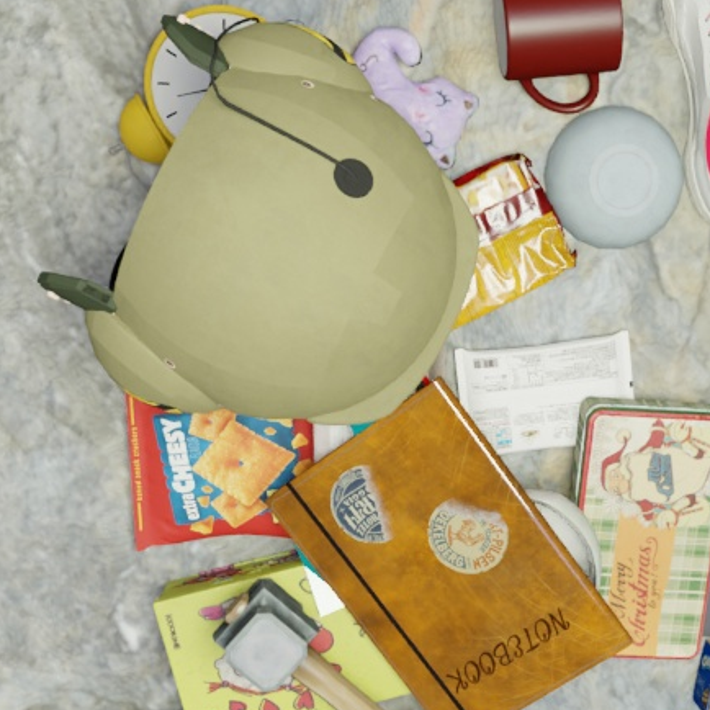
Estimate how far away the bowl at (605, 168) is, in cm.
111.8
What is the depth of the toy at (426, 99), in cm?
109.2
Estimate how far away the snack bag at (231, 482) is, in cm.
113.0
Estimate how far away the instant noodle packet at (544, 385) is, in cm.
115.6
